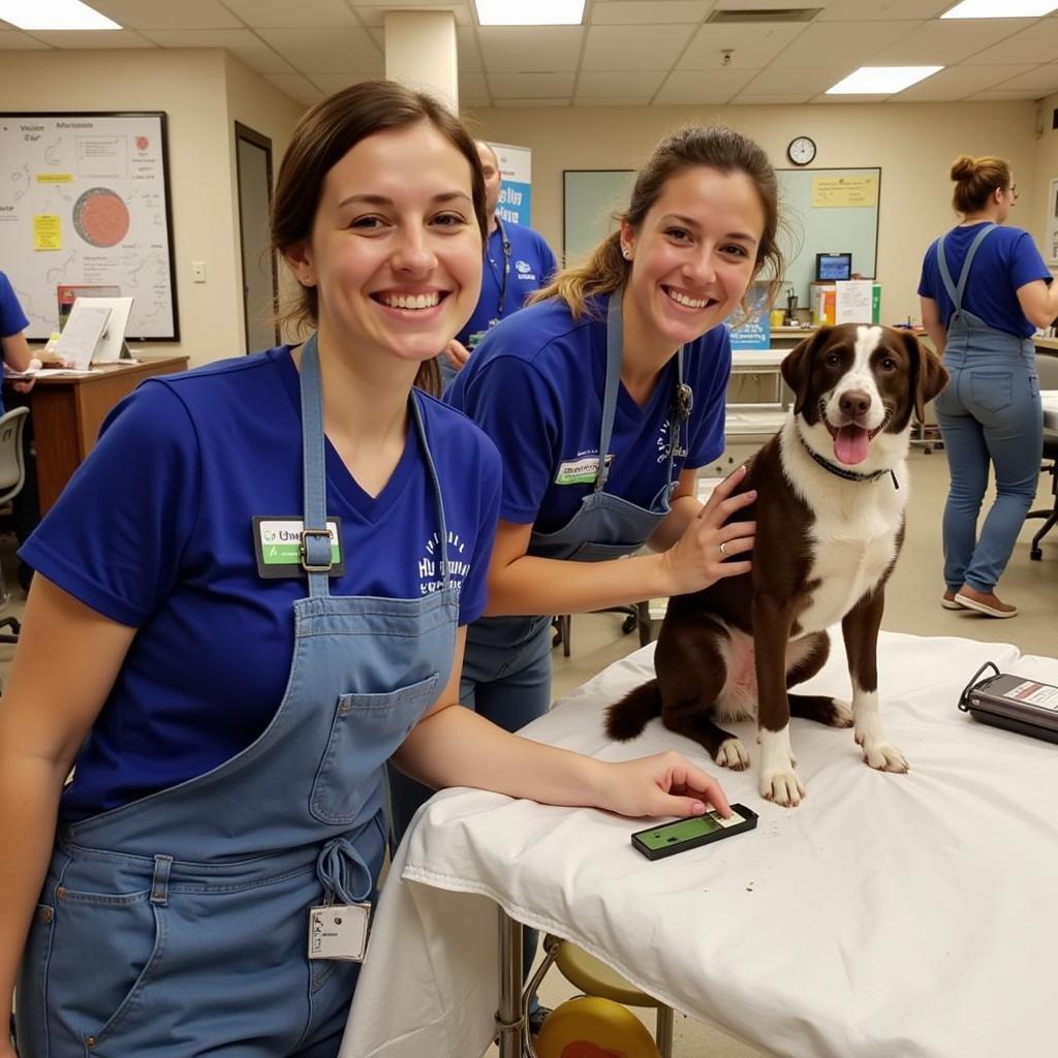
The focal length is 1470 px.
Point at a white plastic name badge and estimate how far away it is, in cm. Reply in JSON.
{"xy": [339, 931], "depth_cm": 141.9}
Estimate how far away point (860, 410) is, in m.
1.54
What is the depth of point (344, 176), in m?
1.40
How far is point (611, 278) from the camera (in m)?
1.66
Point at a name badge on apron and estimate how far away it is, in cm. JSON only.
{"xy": [289, 546], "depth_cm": 137.7}
